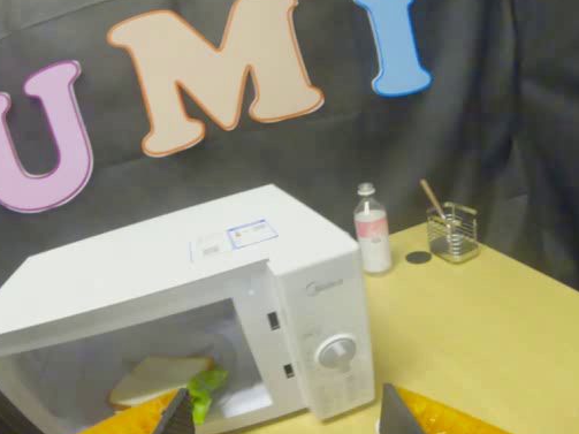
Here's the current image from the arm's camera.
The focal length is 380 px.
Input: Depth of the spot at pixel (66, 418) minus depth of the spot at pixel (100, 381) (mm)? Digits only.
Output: -91
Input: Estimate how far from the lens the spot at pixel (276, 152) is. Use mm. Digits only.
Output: 702
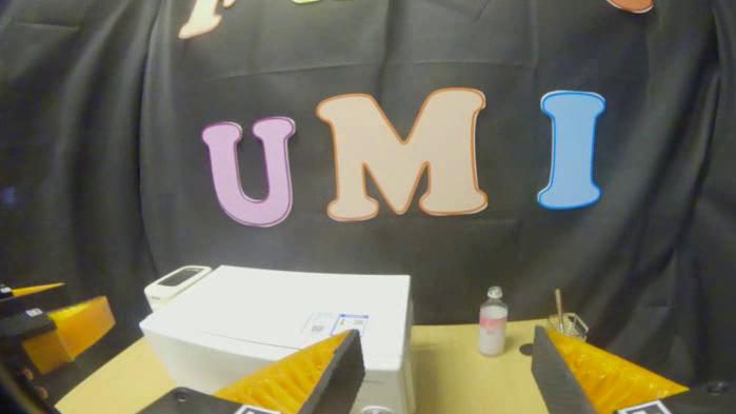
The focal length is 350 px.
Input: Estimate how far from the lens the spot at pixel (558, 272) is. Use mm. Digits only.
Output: 697
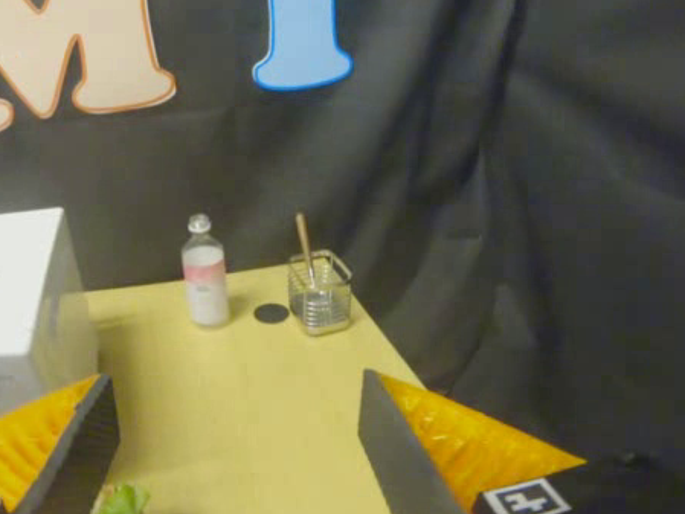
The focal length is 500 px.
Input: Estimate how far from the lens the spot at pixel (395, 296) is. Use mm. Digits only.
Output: 1010
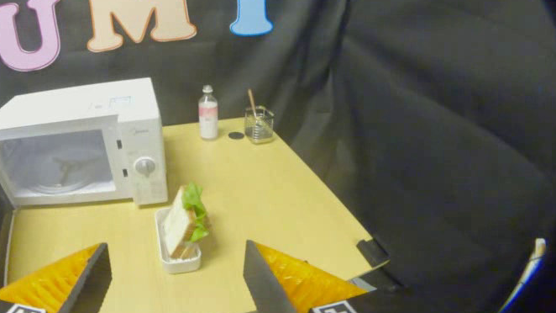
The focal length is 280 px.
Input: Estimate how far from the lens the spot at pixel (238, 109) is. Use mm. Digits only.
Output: 982
